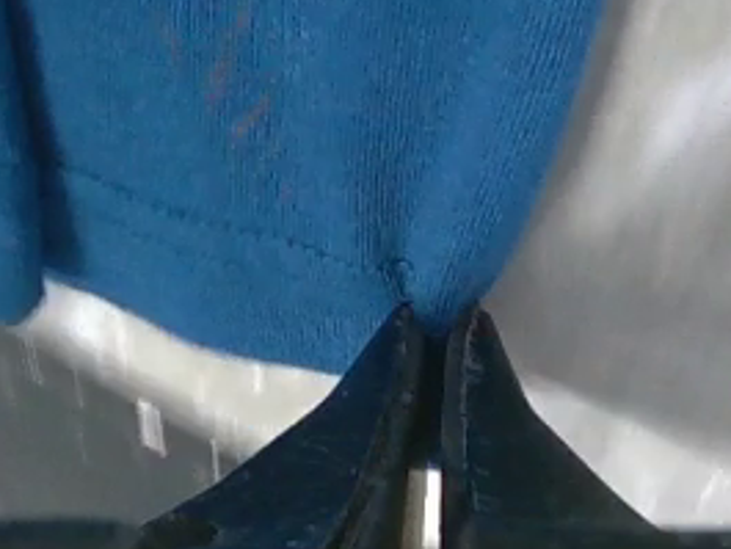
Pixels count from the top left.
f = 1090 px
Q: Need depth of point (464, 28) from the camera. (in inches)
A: 4.7
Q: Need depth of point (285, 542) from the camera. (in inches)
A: 3.0
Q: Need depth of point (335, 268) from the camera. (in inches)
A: 6.0
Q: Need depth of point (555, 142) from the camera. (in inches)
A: 4.8
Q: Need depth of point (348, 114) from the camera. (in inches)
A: 5.3
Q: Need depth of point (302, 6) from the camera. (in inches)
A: 5.0
